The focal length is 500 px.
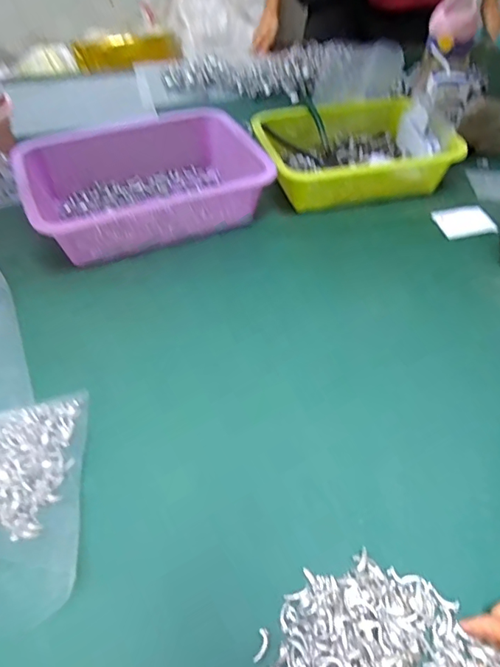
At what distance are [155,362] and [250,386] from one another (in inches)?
4.08

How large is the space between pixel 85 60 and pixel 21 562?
1.485 metres

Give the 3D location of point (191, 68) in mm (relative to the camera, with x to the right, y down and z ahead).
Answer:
(-118, -534, 1017)

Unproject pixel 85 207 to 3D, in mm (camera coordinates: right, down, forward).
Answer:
(-226, -173, 692)

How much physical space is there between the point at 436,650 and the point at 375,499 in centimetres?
11.1

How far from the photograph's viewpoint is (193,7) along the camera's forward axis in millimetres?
1634

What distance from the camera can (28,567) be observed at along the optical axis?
14.61 inches

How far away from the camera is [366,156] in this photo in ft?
2.482

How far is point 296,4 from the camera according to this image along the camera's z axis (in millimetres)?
1304

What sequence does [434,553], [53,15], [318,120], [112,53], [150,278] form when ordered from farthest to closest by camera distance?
[53,15] → [112,53] → [318,120] → [150,278] → [434,553]

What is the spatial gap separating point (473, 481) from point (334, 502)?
0.120m

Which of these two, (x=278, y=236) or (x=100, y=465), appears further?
(x=278, y=236)

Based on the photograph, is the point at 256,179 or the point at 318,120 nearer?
the point at 256,179

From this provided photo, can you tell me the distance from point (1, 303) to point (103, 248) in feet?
0.435

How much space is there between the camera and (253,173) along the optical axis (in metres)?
0.651

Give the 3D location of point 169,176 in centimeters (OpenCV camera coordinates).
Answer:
(-12.1, -23.4, 75.2)

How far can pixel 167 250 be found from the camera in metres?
0.653

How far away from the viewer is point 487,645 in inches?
13.11

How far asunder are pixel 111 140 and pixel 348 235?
1.189ft

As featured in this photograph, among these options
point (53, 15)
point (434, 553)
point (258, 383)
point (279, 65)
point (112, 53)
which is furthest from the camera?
point (53, 15)

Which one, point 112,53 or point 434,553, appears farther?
point 112,53

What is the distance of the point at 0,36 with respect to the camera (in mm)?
1740

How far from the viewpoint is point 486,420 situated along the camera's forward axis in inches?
18.21
